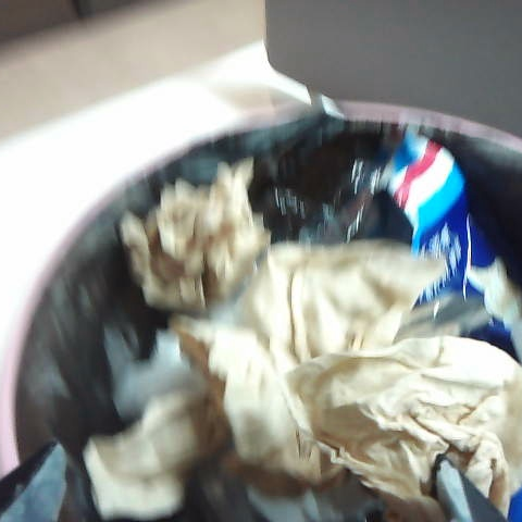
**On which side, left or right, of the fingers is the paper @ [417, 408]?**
Right.

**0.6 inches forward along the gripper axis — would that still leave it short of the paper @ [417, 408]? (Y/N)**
Y.

